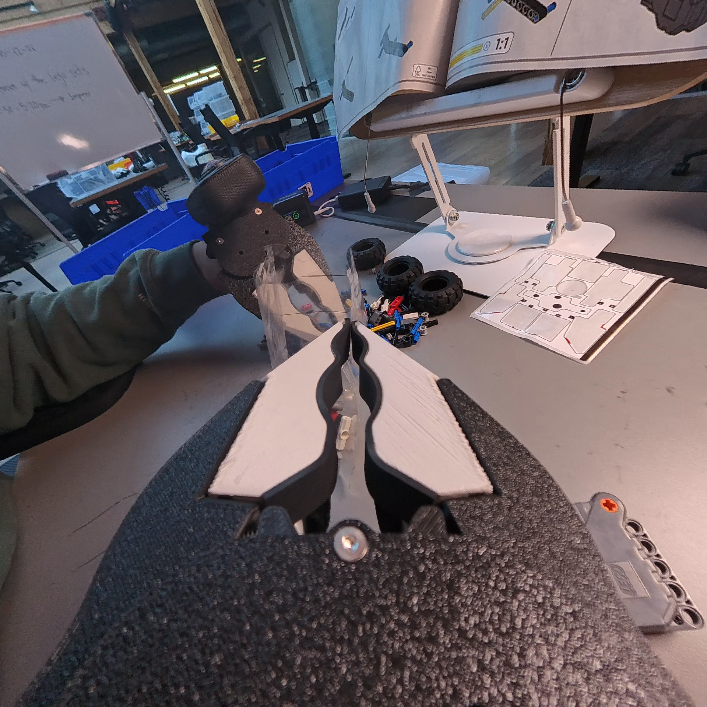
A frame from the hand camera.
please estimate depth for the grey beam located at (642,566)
~126 millimetres.
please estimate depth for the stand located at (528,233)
~361 millimetres.
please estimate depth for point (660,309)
~241 millimetres.
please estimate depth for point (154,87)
~4915 millimetres.
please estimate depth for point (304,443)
~75 millimetres.
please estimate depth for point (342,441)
~232 millimetres.
